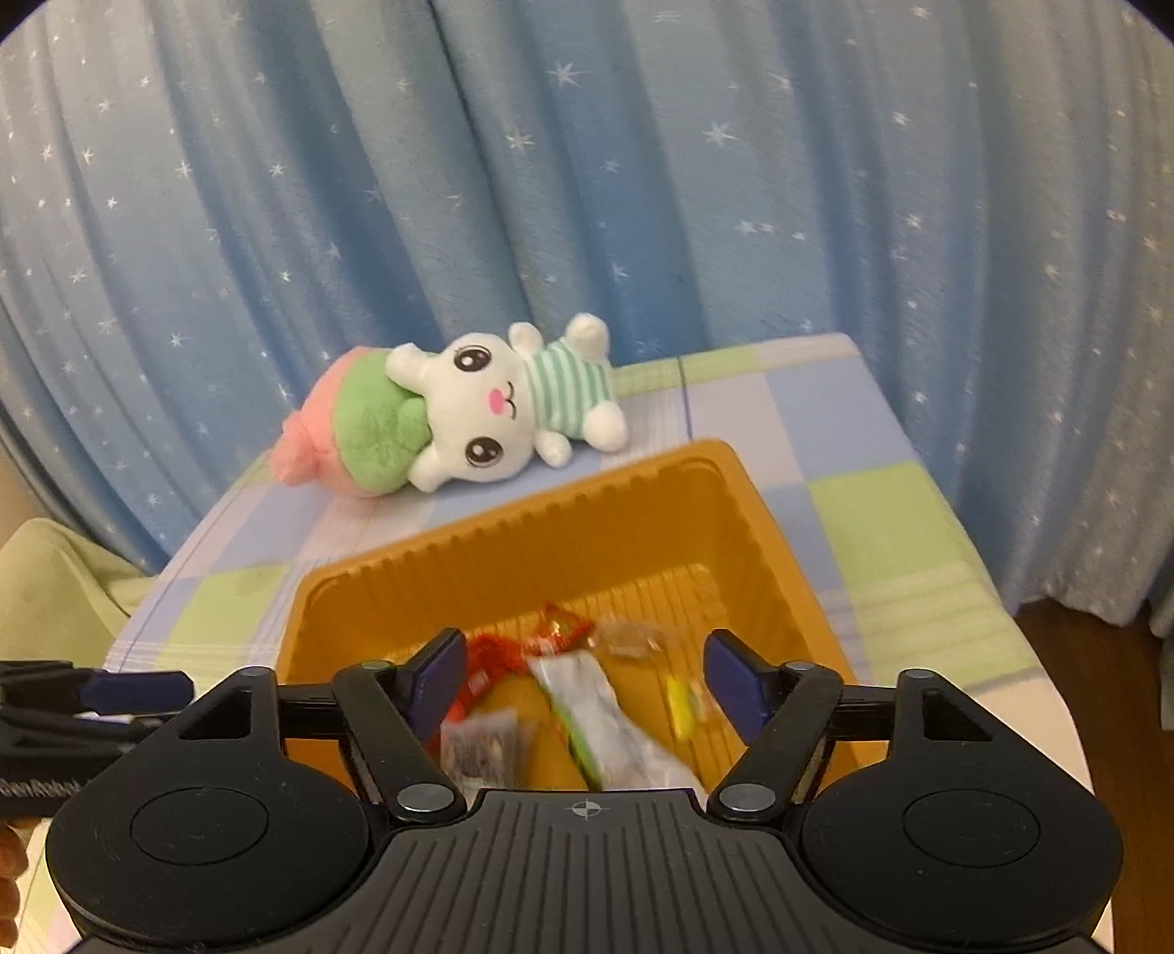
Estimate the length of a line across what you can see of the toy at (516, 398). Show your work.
Physical size ~ 15.3 cm
Edge pixels: (427, 417), (610, 380)
Size in pixels = sqrt((610 - 427)**2 + (417 - 380)**2) = 187 px
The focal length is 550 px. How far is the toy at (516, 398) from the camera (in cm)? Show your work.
Distance from the camera = focal length * physical size / size in pixels = 550 * 15.3 / 187 = 45.0 cm
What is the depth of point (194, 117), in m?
0.441
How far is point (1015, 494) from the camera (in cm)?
62.4
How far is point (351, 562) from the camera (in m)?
0.316
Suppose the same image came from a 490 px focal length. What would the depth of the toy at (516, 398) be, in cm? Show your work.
Distance from the camera = focal length * physical size / size in pixels = 490 * 15.3 / 187 = 40.1 cm
